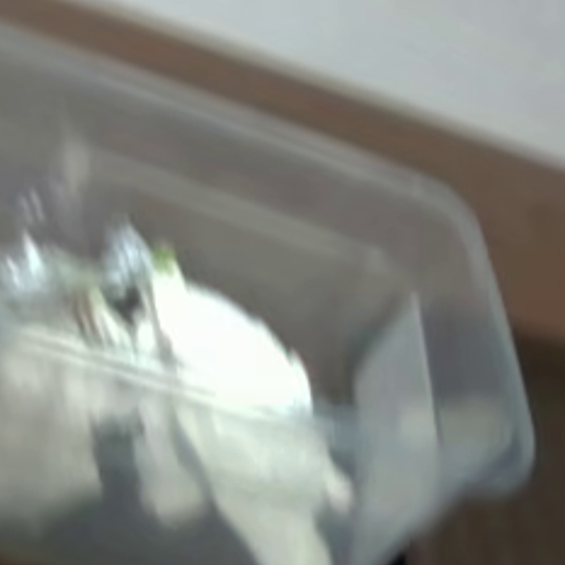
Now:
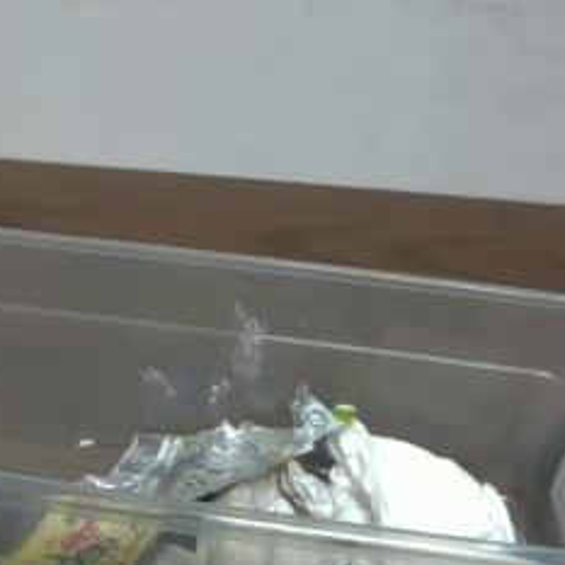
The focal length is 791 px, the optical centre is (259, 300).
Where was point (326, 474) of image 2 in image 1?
[129, 315]
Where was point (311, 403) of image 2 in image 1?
[128, 234]
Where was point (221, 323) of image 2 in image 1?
[43, 135]
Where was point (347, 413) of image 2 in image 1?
[166, 253]
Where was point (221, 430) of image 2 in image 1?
[22, 246]
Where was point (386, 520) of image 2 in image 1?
[186, 374]
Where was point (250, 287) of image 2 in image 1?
[86, 98]
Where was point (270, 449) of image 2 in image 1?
[74, 276]
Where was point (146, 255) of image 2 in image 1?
out of view
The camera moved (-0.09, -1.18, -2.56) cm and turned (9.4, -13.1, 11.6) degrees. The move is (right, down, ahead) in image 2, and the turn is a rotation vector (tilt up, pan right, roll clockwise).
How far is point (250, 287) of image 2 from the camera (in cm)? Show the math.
In image 1: (86, 98)
Lens distortion: small
Corrected for the turn = (86, 98) rotated by (-9.4, 13.1, -11.6) degrees = (248, 254)
Disparity in y = 254 − 287 = -33 px
Pixels from centre = 254 − 300 = -46 px
Depth = (focal length × move down − pixels from centre × move ahead) / disparity = (791 × (-1.18) − (-46) × (-2.56)) / (-33) = (-933.38 − 117.76) / (-33) = -1051.14 / (-33) = 31.9 cm
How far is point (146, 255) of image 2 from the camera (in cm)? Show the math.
In image 1: out of view, so can't triangulate
Depth by eye ≈ 31.4 cm
